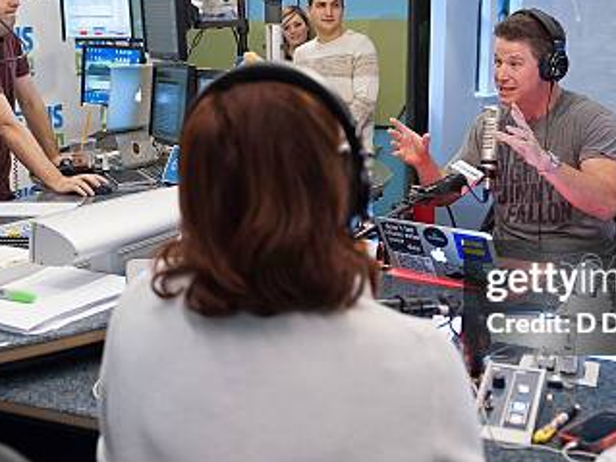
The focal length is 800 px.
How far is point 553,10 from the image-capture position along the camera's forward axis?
15.2 feet

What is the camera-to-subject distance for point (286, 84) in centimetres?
86

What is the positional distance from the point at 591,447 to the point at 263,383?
65 cm

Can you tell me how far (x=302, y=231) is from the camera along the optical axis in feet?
2.75

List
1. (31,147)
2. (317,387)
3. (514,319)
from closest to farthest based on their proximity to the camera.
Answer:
(317,387), (514,319), (31,147)

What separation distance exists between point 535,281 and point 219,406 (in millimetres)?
1135

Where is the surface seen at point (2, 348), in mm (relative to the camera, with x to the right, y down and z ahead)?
(-566, 216, 1543)

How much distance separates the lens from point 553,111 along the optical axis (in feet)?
7.83

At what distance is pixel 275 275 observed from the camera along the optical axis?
2.75 ft

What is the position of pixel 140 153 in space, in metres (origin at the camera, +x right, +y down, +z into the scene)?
(-0.75, -0.35, 3.60)

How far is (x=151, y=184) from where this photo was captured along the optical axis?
3.08 metres

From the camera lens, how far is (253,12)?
546 cm

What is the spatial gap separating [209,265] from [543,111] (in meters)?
1.78

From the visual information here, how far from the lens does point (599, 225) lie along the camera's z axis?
2351mm

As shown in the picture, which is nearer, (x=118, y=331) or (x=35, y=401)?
(x=118, y=331)

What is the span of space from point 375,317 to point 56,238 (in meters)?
1.00

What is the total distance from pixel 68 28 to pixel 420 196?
3455 mm

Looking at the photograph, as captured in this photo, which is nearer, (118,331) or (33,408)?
(118,331)

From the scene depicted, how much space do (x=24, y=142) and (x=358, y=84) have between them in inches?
79.7

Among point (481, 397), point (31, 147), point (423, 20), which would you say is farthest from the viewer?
point (423, 20)

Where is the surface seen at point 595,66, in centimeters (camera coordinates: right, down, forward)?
(169, -96, 452)

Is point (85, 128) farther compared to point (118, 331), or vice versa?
point (85, 128)

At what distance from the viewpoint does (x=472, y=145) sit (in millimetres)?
2459
